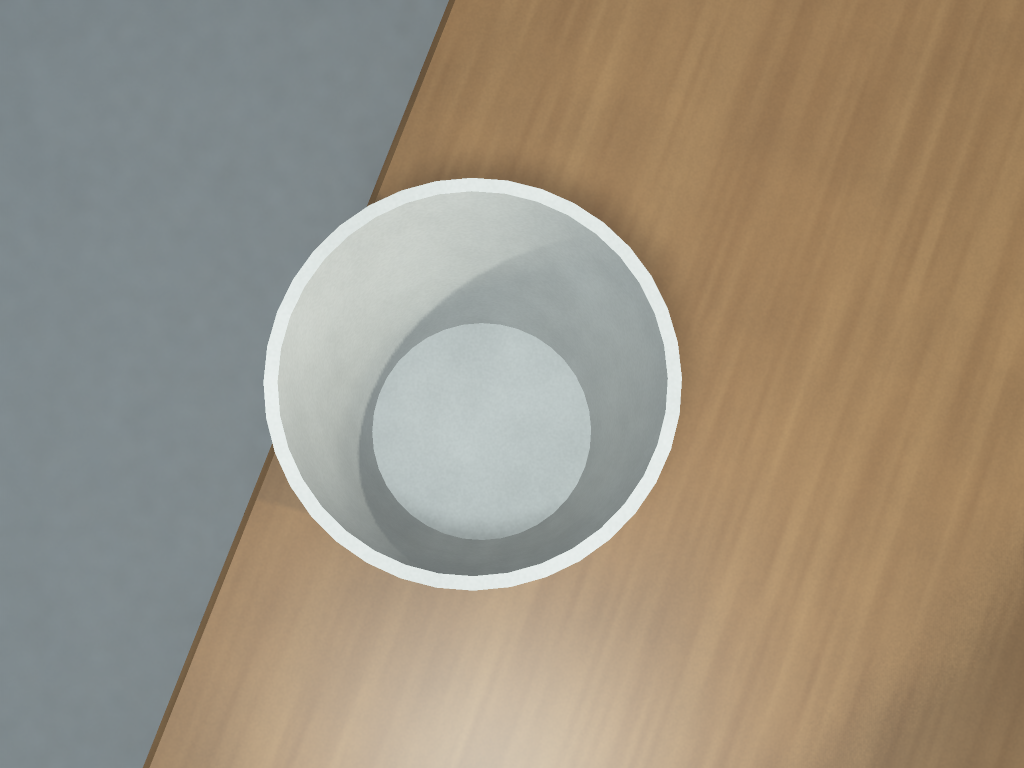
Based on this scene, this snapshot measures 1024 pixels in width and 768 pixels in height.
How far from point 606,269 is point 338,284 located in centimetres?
6.0

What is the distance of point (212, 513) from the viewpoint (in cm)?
128.9

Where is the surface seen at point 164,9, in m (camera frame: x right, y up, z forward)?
(-0.274, 0.295, 1.354)

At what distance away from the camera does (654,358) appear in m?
0.376

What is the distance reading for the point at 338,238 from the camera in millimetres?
371

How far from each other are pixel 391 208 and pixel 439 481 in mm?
93

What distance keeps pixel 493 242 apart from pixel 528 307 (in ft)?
0.118

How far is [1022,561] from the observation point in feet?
1.444

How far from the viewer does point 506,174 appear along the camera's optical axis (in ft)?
1.503

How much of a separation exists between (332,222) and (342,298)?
94.5 centimetres

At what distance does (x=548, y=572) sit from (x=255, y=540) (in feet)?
0.365

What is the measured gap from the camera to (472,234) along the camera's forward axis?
0.394m

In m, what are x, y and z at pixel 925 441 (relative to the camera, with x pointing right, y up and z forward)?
(0.107, -0.015, 0.445)

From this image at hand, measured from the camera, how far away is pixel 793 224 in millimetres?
455

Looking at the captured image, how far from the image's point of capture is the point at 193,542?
1.285 meters

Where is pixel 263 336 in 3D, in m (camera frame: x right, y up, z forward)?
(-0.189, 0.036, 1.311)

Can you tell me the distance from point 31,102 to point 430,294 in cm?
100.6

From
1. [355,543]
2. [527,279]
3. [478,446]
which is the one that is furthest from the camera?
[478,446]

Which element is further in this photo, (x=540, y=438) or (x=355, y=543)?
(x=540, y=438)

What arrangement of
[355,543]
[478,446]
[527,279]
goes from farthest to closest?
[478,446]
[527,279]
[355,543]

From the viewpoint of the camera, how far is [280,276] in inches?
51.89

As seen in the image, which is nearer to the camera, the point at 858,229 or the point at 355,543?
the point at 355,543
